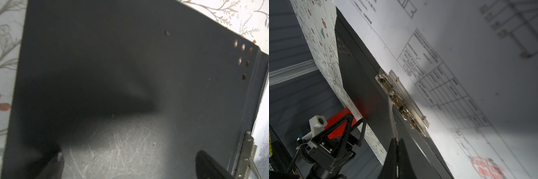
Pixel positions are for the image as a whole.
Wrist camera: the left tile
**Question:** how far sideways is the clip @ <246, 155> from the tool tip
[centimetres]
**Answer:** Right: 16.5 centimetres.

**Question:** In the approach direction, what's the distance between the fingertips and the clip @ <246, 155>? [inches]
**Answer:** Approximately 2.4 inches.

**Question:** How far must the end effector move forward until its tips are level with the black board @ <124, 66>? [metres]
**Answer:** Approximately 0.038 metres.

